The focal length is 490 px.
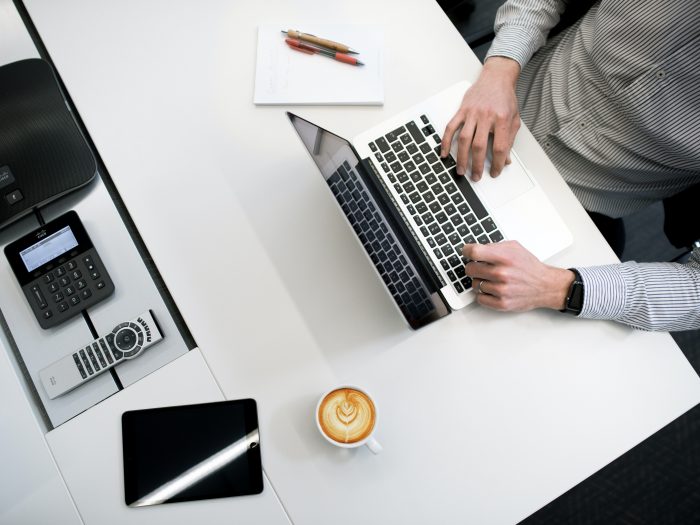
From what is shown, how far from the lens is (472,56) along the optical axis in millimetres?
899

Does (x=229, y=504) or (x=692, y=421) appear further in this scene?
(x=692, y=421)

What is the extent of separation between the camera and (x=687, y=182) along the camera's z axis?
36.2 inches

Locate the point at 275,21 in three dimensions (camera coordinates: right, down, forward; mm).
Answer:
(-139, -449, 916)

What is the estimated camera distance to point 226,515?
751 millimetres

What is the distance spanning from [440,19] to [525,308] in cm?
55

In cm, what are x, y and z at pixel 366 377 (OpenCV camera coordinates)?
(3, 18, 78)

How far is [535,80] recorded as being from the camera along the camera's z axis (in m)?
1.00

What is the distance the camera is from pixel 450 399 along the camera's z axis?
2.53 ft

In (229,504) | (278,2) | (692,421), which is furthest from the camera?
(692,421)

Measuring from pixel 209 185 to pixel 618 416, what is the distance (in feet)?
2.49

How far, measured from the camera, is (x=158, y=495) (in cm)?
75

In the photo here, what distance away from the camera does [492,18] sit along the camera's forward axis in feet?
4.52

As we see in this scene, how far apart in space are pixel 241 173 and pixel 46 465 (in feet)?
1.84

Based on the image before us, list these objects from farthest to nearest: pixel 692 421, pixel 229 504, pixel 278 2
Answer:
pixel 692 421
pixel 278 2
pixel 229 504

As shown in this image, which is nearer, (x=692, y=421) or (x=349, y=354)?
(x=349, y=354)

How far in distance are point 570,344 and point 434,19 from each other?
622 mm

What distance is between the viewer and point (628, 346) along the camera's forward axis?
78 centimetres

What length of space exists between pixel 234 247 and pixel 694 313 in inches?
29.2

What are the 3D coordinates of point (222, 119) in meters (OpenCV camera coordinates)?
(-0.23, -0.25, 0.87)

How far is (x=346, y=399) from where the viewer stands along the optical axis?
0.73 meters

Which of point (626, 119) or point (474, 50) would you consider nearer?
point (626, 119)

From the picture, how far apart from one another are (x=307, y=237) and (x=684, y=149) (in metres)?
0.64
